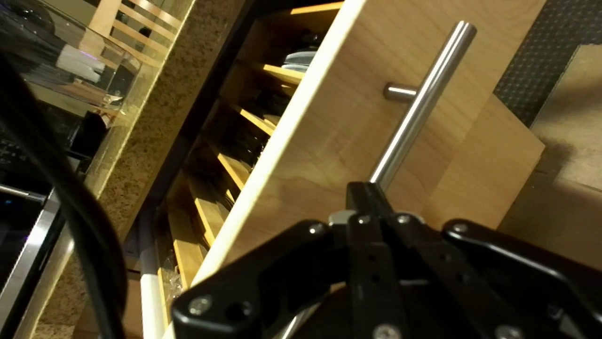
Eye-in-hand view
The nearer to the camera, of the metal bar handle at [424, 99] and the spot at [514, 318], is the spot at [514, 318].
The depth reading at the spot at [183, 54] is 0.361 metres.
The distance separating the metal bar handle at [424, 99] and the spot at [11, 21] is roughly 0.721 metres.
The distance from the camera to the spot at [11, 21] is 0.584 metres.
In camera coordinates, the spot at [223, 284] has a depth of 0.093 metres.
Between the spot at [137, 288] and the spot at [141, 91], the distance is 0.255 metres.
